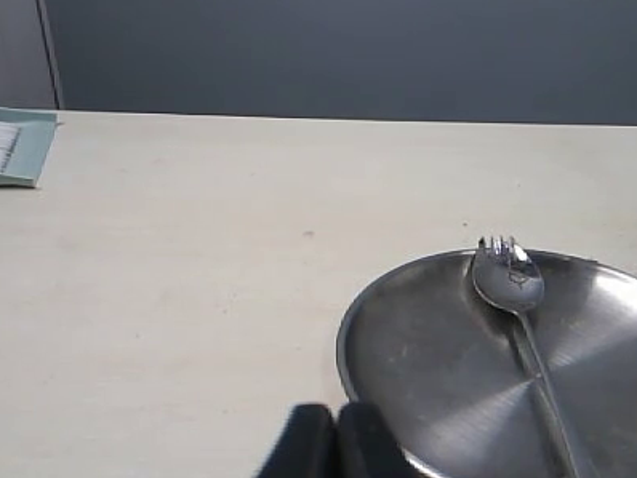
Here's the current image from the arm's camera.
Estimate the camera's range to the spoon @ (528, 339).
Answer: about 424 millimetres
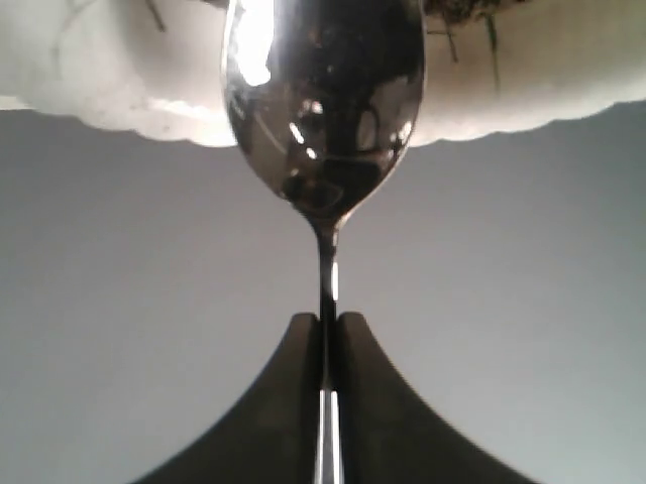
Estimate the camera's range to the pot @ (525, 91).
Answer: about 112 millimetres
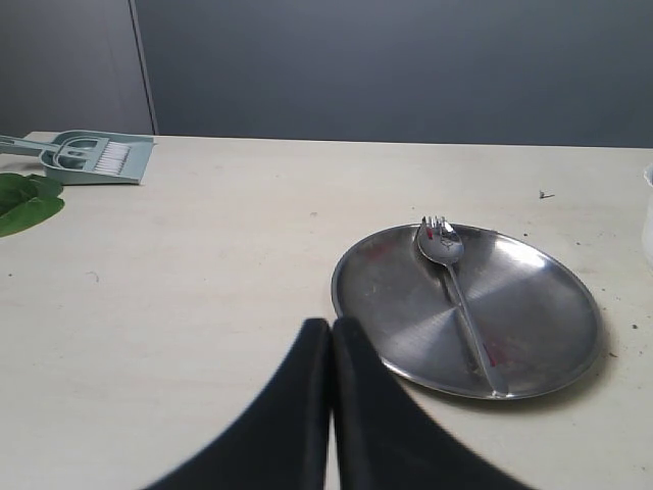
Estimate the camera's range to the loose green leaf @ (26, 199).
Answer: about 525 millimetres
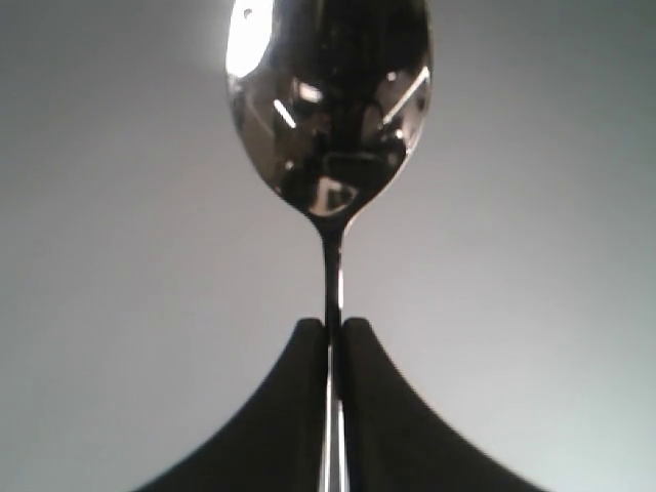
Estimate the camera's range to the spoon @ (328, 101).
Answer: about 103 millimetres
